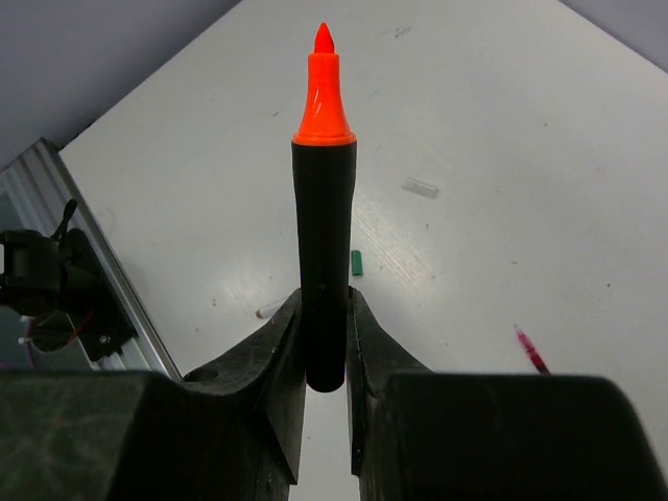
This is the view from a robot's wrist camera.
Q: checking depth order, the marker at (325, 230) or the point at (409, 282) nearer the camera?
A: marker at (325, 230)
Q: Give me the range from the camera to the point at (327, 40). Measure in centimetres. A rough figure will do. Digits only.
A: 10
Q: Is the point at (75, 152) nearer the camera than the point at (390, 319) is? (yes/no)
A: No.
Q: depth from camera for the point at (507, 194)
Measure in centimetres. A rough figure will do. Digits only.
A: 50
